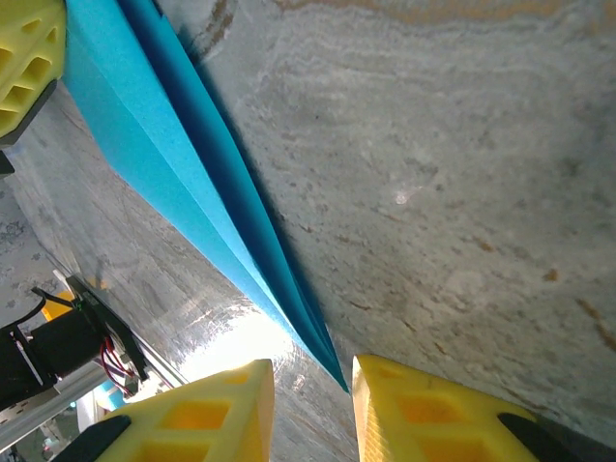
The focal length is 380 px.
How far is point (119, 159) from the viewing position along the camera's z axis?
0.152 meters

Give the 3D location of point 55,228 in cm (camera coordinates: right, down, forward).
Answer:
(-27.2, -0.3, 40.5)

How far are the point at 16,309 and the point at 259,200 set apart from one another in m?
0.751

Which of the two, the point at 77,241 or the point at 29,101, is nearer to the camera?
the point at 29,101

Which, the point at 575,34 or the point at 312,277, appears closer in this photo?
the point at 575,34

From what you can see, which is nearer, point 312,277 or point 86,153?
point 312,277

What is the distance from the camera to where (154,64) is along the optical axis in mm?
95

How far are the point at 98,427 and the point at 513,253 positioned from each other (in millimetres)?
70

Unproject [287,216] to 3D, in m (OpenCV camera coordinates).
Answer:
(-0.005, -0.004, 0.089)

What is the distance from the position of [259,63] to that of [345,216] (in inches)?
1.34

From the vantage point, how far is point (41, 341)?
38.9cm

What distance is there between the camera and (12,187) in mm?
535

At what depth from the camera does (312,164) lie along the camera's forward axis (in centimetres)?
7.5

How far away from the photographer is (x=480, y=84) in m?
0.047

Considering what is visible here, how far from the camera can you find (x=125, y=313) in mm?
325

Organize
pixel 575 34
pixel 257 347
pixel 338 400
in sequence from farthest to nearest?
pixel 257 347 > pixel 338 400 > pixel 575 34

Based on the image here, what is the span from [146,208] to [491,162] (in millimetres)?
143

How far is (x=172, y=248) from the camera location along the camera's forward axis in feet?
0.519

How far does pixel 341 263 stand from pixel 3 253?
0.737 m

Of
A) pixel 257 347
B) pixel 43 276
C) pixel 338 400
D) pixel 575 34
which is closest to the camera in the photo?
pixel 575 34

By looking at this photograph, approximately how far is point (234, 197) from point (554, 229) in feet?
0.232

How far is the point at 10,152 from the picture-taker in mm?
387

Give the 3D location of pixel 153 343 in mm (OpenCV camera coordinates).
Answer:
(-121, 88, 294)
